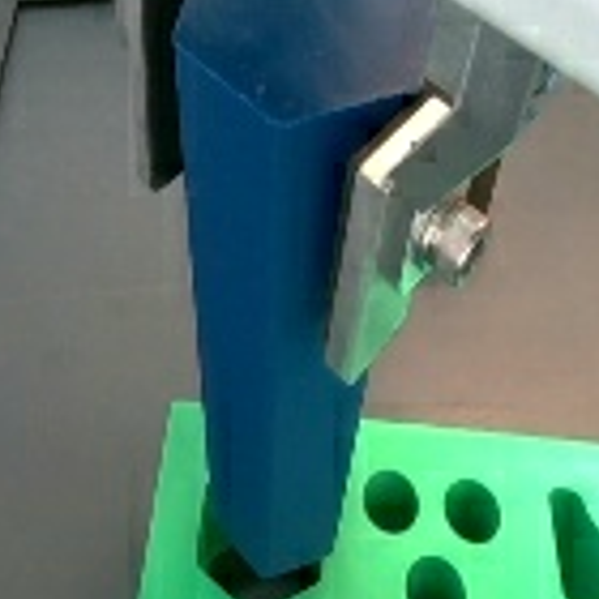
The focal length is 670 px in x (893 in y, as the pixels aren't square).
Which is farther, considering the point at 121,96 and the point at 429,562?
the point at 121,96

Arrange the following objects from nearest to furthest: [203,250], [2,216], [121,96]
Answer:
[203,250], [2,216], [121,96]

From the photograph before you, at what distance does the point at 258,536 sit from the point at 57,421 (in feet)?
0.554

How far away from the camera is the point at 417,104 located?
0.123 m

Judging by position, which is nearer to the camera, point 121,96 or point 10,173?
point 10,173

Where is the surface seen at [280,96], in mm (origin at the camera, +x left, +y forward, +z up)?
(4, 124, 27)

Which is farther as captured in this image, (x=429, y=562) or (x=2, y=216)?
(x=2, y=216)

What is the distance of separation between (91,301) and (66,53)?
0.678ft

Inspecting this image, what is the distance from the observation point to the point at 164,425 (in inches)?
13.44

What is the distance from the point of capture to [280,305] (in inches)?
5.80

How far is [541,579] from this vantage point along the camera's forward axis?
0.255 metres

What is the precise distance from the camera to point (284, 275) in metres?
0.142

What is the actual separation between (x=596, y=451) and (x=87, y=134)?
350 mm

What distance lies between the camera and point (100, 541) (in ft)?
1.000

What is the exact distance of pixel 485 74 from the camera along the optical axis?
0.111 meters

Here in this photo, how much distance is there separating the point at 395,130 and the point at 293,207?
0.023 metres

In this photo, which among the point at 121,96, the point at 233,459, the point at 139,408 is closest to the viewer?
the point at 233,459

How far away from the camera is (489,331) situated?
1.265ft

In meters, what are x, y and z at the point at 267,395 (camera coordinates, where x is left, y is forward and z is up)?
(0.008, 0.167, -0.018)

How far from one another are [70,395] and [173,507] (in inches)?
4.54

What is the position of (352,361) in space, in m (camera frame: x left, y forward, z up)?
(-0.011, 0.141, -0.010)

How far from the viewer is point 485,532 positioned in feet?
0.922

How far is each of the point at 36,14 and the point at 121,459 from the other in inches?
13.66
